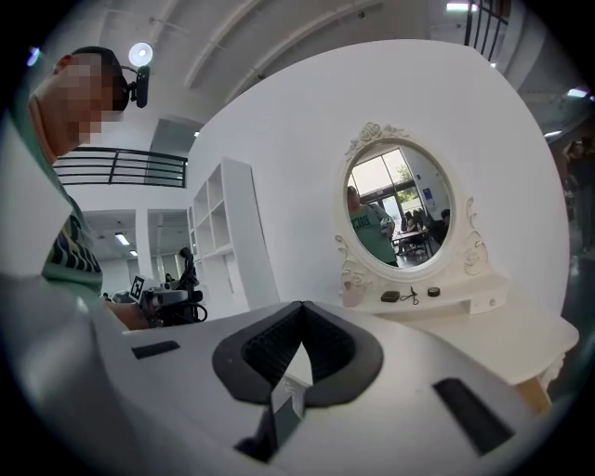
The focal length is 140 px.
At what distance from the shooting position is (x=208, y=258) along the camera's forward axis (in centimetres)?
121.8

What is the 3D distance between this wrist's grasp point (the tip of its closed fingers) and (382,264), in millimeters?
590

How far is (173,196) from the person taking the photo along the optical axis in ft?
6.89

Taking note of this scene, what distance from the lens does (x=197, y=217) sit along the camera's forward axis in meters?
1.20

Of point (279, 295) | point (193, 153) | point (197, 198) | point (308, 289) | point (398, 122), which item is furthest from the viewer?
point (193, 153)

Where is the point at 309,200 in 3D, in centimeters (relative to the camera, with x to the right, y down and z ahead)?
(5.0, -18.9, 76.6)

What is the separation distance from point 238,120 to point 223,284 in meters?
1.72

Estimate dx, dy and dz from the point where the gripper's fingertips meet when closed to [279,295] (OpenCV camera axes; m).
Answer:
(-0.142, 0.387, 0.850)

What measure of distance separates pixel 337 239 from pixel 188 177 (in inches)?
123.03

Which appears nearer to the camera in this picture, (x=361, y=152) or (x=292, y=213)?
(x=361, y=152)

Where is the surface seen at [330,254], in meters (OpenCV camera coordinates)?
(0.159, 0.105, 0.717)

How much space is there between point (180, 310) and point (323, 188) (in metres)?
0.74

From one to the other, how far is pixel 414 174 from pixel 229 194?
1.03 meters

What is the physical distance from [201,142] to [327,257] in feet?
8.91

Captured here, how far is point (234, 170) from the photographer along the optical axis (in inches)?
36.45

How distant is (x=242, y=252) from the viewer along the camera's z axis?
0.83 metres

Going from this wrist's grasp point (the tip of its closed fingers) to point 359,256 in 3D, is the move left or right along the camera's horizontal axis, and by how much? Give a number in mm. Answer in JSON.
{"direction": "right", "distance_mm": 273}

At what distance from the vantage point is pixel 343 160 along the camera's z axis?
603 mm

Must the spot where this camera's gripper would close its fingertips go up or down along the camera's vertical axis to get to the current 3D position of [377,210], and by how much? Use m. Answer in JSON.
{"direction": "up", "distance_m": 0.159}

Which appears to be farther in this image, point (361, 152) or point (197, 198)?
point (197, 198)

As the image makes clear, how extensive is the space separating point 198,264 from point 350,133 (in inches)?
67.32

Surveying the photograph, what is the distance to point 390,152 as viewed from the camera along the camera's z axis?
0.52 meters

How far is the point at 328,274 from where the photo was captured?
72.9 centimetres

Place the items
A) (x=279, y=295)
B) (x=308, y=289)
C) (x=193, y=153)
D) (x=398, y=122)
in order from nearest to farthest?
(x=398, y=122), (x=308, y=289), (x=279, y=295), (x=193, y=153)

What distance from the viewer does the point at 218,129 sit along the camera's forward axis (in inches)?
57.04

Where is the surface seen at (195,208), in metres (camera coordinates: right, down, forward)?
(-1.050, -0.256, 1.210)

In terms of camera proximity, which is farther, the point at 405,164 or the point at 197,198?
the point at 197,198
